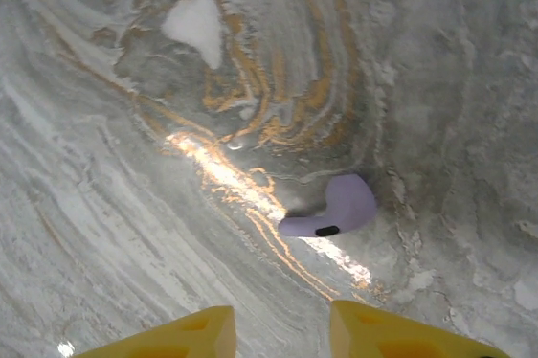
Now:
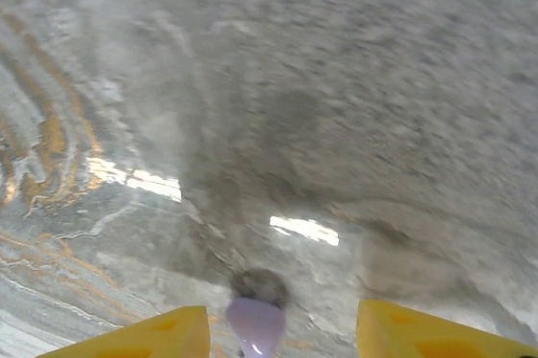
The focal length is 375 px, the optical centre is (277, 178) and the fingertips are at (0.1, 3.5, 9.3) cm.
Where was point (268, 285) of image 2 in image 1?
[429, 272]
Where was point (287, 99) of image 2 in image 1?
[532, 126]
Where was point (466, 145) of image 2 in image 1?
out of view
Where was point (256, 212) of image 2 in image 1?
[453, 207]
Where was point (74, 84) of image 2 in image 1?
[360, 60]
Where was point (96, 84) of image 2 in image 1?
[378, 66]
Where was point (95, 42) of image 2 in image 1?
[397, 34]
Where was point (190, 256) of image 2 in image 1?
[375, 225]
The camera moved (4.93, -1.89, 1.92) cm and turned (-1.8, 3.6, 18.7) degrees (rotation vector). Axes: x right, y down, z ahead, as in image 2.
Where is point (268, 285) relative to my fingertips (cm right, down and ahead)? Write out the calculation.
Match in image 1: (429, 272)
Lens distortion: small
Corrected for the turn = (429, 272) rotated by (1.8, -3.6, -18.7) degrees = (421, 209)
Disparity in x = 421 - 268 = 153 px
Pixels from centre = 421 - 277 = 144 px
Depth = (focal length · move right - pixels from centre · move ahead) / disparity = (375 · 4.93 - 144 · 1.92) / 153 = (1848.75 - 276.48) / 153 = 1572.27 / 153 = 10.3 cm
Right of the camera = (x - centre x) · depth / focal length = (268 - 277) · 10.3 / 375 = -0.2 cm
Down from the camera = (y - centre y) · depth / focal length = (285 - 178) · 10.3 / 375 = 2.9 cm
Offset = (right, down, depth) - fingertips = (-0.2, 2.9, 10.3) - (0.1, 3.5, 9.3) = (-0.3, -0.6, 1.0) cm
If I closed now, would that point be between the fingertips? maybe
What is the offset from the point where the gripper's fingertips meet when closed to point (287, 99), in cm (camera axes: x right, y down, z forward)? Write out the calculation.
Match in image 1: (532, 126)
Lens distortion: small
Corrected for the turn = (532, 126) rotated by (1.8, -3.6, -18.7) degrees = (471, 43)
Disparity in x = 471 - 287 = 184 px
Pixels from centre = 471 - 277 = 194 px
Depth = (focal length · move right - pixels from centre · move ahead) / disparity = (375 · 4.93 - 194 · 1.92) / 184 = (1848.75 - 372.48) / 184 = 1476.27 / 184 = 8.0 cm
Right of the camera = (x - centre x) · depth / focal length = (287 - 277) · 8.0 / 375 = 0.2 cm
Down from the camera = (y - centre y) · depth / focal length = (99 - 178) · 8.0 / 375 = -1.7 cm
Offset = (right, down, depth) - fingertips = (0.2, -1.7, 8.0) - (0.1, 3.5, 9.3) = (0.1, -5.2, -1.3) cm
If I closed now, would that point be between the fingertips? no
